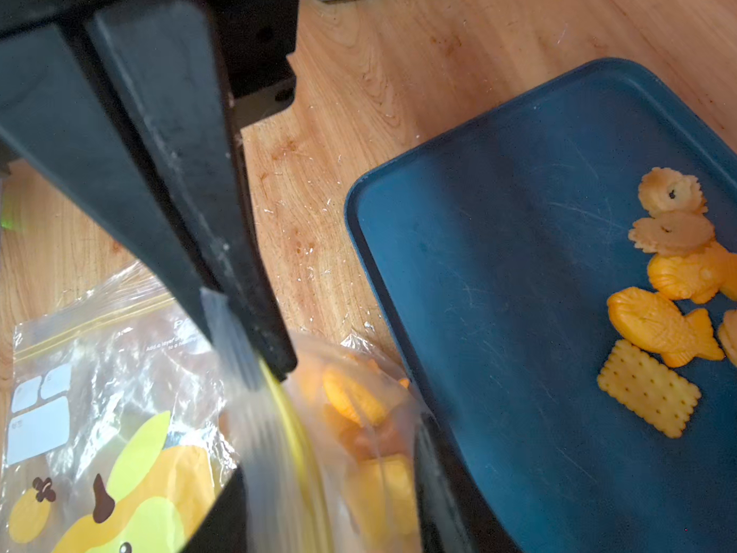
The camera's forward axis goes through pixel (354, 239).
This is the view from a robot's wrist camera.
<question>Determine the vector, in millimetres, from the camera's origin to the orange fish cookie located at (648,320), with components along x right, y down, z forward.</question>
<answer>(183, 51, 218)</answer>
